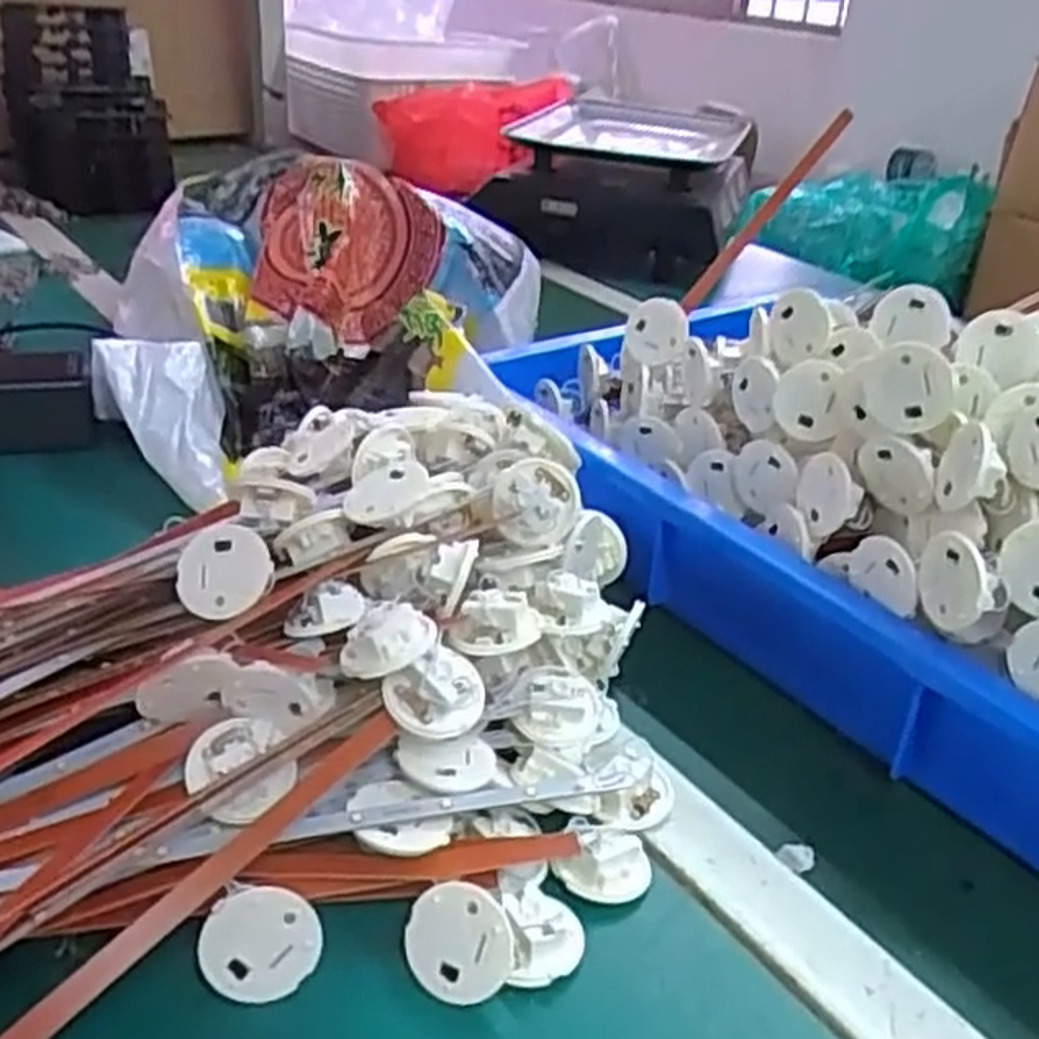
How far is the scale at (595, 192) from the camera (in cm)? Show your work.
Endpoints: (470, 198), (746, 198)
True size ≈ 32.6 cm
Size in pixels = 746 - 470 = 276 px
Focal length ≈ 1050 px
Distance from the camera = focal length · true size / size in pixels = 1050 · 32.6 / 276 = 124.0 cm
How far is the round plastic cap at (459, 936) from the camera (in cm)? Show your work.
Endpoints: (457, 880), (457, 1006)
True size ≈ 4.3 cm
Size in pixels = 1006 - 880 = 126 px
Distance from the camera = focal length · true size / size in pixels = 1050 · 4.3 / 126 = 35.8 cm
